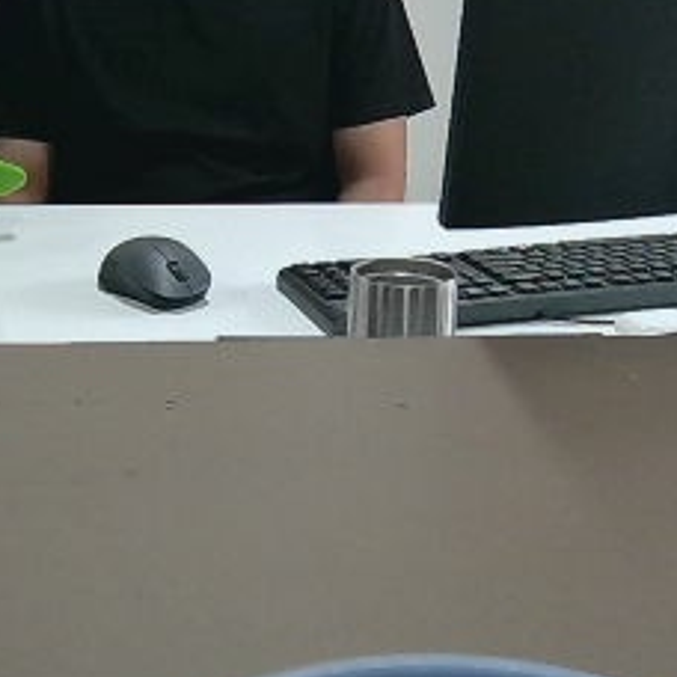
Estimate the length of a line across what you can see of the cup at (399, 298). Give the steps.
Physical size: about 5.6 cm
Opposite edges: (348, 298), (455, 298)
Size in pixels = 455 - 348 = 107 px
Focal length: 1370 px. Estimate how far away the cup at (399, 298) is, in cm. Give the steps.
Depth = focal length * physical size / size in pixels = 1370 * 5.6 / 107 = 71.7 cm
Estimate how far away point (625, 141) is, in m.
0.770
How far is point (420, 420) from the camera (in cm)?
58.4
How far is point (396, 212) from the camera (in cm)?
133.8
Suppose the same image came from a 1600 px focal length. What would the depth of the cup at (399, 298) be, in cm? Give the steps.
Depth = focal length * physical size / size in pixels = 1600 * 5.6 / 107 = 83.7 cm
